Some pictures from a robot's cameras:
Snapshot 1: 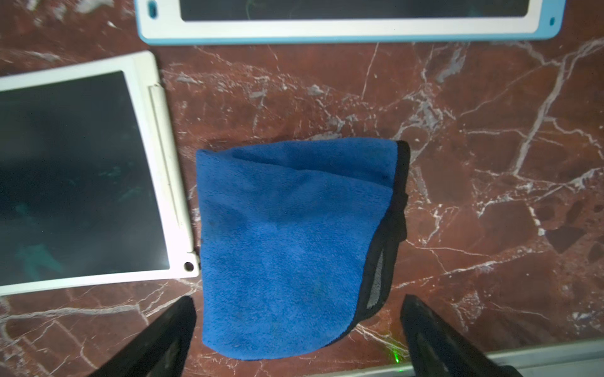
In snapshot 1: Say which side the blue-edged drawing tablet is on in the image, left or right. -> left
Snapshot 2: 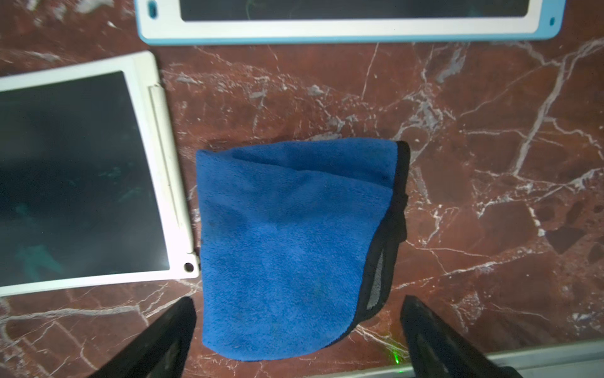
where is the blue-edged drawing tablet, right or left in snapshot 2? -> left
